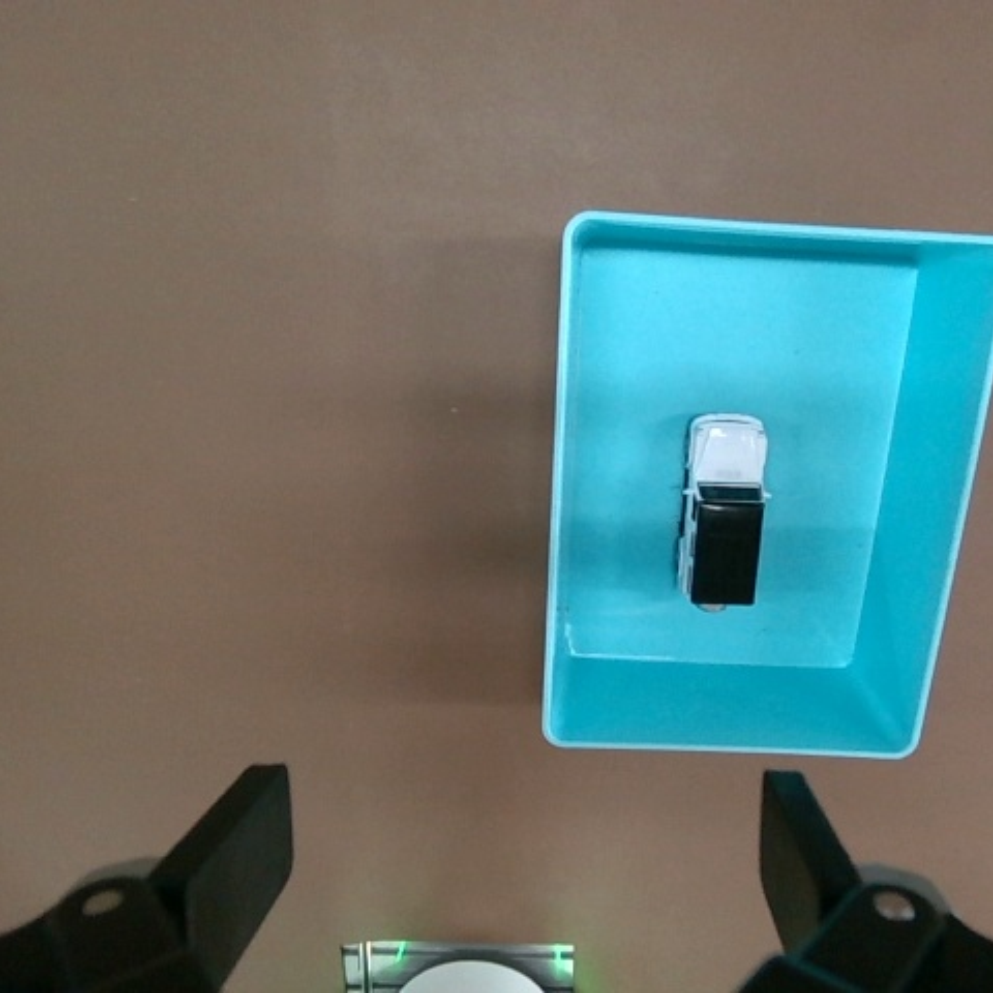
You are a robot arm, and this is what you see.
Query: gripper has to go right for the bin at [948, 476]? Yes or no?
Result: yes
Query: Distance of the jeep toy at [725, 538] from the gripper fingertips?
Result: 35.5 cm
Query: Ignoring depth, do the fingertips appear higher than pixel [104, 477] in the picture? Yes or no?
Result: no
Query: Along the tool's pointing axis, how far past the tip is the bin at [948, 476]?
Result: 31.3 cm
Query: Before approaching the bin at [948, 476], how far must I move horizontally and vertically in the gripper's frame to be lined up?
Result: right by 22.8 cm, up by 3.7 cm
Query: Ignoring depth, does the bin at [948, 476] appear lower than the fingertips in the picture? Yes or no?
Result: no
